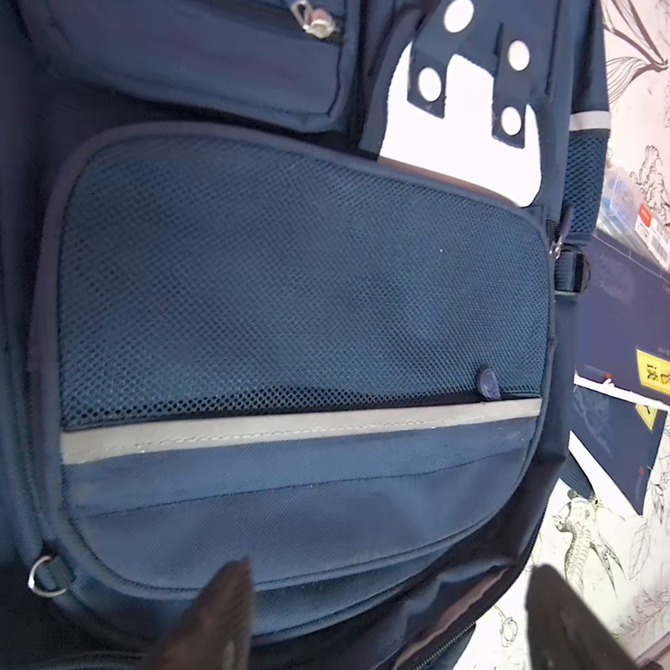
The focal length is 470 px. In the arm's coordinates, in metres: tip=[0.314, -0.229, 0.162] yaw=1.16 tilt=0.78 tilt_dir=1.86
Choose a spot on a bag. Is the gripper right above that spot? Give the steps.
Bag: pixel (147, 338)
Spot straight below the gripper: (226, 478)
Error right in the picture ≈ -0.025 m
Error up in the picture ≈ 0.047 m
Picture right, in the arm's axes = (cos(yaw), sin(yaw)) = (cos(1.16), sin(1.16)) = (0.399, 0.917)
Picture up, in the arm's axes = (-sin(yaw), cos(yaw)) = (-0.917, 0.399)
Move = error right * picture right + error up * picture up = -0.025 * (0.399, 0.917) + 0.047 * (-0.917, 0.399) = (-0.053, -0.004) m
Target = tip + move = (0.314, -0.229) + (-0.053, -0.004) = (0.261, -0.233) m
Distance to move = sqrt((-0.053)^2 + (-0.004)^2) = 0.053 m
Lined up (within 0.02 m)? 0.053 >= 0.02, so no
